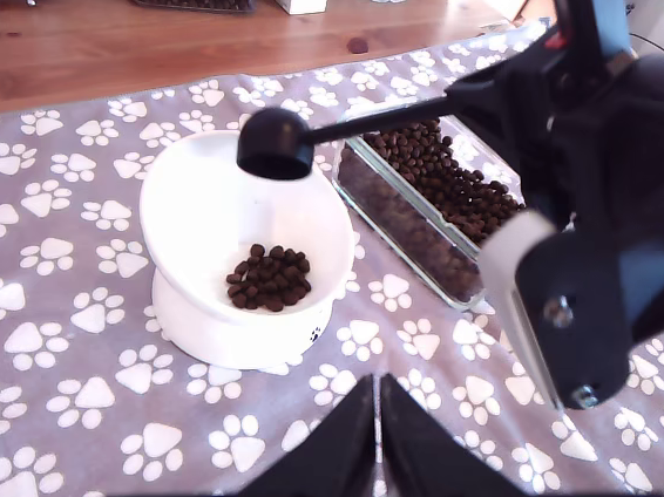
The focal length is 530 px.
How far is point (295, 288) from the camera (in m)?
0.332
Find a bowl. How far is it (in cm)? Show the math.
Position in the image: (200, 223)
Edges: (231, 130), (269, 367)
Size in the image = sqrt((269 - 231)^2 + (367 - 130)^2) = 240 px
Real size ≈ 15.1 cm
Distance = focal length * real size / size in the image = 530 * 15.1 / 240 = 33.3 cm
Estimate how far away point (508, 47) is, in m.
0.724
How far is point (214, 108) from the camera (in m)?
0.490
